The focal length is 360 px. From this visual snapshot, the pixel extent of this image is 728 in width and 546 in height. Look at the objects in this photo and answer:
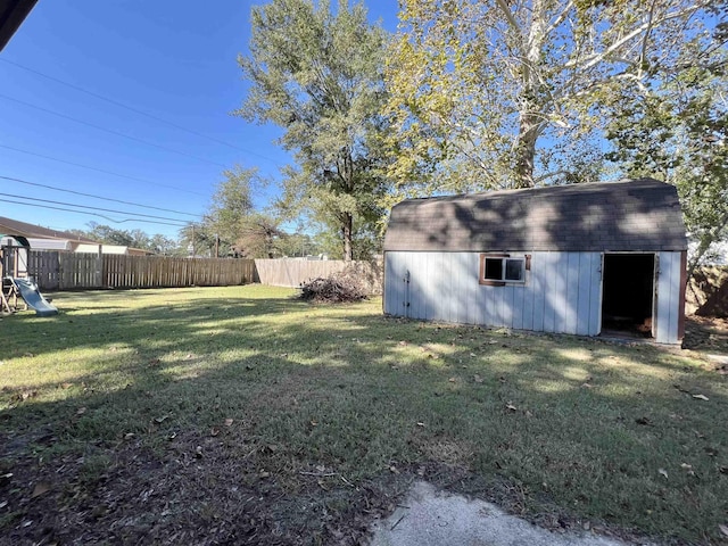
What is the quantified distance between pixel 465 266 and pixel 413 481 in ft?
21.9

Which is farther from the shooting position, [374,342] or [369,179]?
[369,179]

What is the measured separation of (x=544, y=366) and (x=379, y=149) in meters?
13.2

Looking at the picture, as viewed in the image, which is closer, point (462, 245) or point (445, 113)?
point (462, 245)

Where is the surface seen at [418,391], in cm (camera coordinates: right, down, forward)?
(57, 126, 378)

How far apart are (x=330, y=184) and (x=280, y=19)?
7.64 metres

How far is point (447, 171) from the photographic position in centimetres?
1284

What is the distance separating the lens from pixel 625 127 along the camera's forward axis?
7.35 m

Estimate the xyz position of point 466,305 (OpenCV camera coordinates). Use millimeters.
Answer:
(2422, 763, 8367)

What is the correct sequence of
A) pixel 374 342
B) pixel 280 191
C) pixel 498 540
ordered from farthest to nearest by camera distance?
pixel 280 191 → pixel 374 342 → pixel 498 540

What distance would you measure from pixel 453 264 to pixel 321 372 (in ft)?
16.9

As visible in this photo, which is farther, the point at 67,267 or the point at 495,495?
the point at 67,267

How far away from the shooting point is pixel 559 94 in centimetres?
1032

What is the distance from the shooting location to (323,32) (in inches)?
632

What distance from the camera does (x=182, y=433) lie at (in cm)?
274

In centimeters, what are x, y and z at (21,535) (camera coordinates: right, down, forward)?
(-165, 126, 171)

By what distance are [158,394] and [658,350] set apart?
7697mm

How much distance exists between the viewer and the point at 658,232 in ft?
21.6

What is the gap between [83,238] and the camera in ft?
141

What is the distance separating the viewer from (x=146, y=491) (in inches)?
80.7

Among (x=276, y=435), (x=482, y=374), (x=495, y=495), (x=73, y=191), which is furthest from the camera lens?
(x=73, y=191)

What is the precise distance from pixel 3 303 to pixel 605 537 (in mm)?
12009

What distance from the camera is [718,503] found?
203cm
